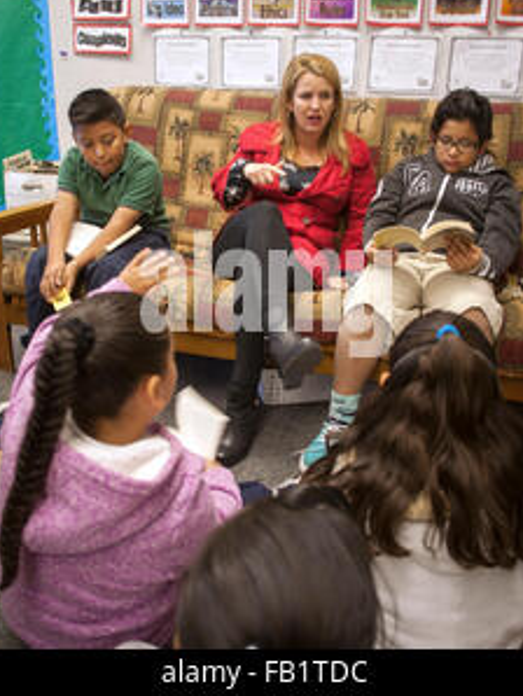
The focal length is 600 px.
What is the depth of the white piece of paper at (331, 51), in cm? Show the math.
Edges: (293, 52), (356, 52)
Actual size ≈ 25.7 cm
Apparent size = 356 − 293 = 63 px
Distance = focal length × actual size / apparent size = 600 × 25.7 / 63 = 244.8 cm
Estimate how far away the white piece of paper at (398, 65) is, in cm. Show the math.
Edges: (368, 65), (436, 65)
Actual size ≈ 27.4 cm
Apparent size = 436 − 368 = 68 px
Distance = focal length × actual size / apparent size = 600 × 27.4 / 68 = 241.8 cm
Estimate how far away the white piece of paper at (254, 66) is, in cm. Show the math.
Edges: (221, 63), (280, 63)
Actual size ≈ 25.1 cm
Apparent size = 280 − 221 = 59 px
Distance = focal length × actual size / apparent size = 600 × 25.1 / 59 = 255.3 cm
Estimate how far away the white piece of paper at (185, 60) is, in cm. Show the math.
Edges: (154, 60), (210, 60)
Actual size ≈ 25.0 cm
Apparent size = 210 − 154 = 56 px
Distance = focal length × actual size / apparent size = 600 × 25.0 / 56 = 267.9 cm
